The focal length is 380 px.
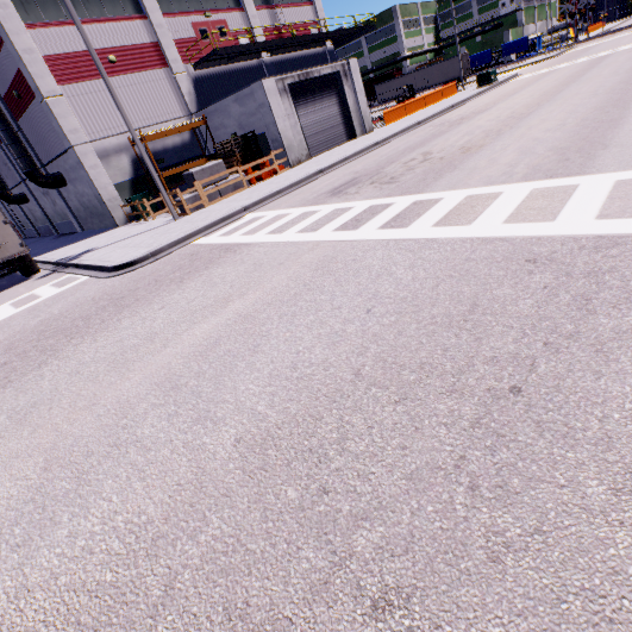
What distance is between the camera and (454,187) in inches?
371

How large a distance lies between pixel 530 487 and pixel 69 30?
2937 centimetres

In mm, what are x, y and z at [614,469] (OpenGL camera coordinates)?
(2036, -1037, -2538)

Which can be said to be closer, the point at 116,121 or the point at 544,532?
the point at 544,532

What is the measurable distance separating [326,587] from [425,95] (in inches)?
1455

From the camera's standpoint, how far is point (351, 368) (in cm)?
447

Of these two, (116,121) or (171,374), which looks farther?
(116,121)

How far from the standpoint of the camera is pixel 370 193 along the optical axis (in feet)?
38.7

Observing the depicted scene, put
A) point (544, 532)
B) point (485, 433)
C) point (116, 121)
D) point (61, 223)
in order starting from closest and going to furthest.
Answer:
point (544, 532) < point (485, 433) < point (116, 121) < point (61, 223)

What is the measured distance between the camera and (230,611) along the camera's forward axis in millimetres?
2681

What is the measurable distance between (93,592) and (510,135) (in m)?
15.4

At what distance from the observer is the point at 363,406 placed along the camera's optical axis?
3876 mm

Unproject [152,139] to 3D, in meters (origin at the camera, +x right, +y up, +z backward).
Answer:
(-10.46, 11.45, -24.64)

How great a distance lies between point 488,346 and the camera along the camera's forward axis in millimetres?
3982

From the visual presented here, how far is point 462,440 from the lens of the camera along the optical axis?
3.14m

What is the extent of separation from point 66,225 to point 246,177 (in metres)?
20.8

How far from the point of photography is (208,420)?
455 cm

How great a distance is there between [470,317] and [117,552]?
13.8 feet

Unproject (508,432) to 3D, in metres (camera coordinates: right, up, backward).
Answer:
(1.57, -0.94, -3.05)

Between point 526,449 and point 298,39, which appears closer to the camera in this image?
point 526,449

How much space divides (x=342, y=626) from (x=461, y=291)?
3.97 meters

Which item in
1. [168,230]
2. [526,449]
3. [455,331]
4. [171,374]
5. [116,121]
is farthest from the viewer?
[116,121]

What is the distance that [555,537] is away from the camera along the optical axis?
7.68 ft
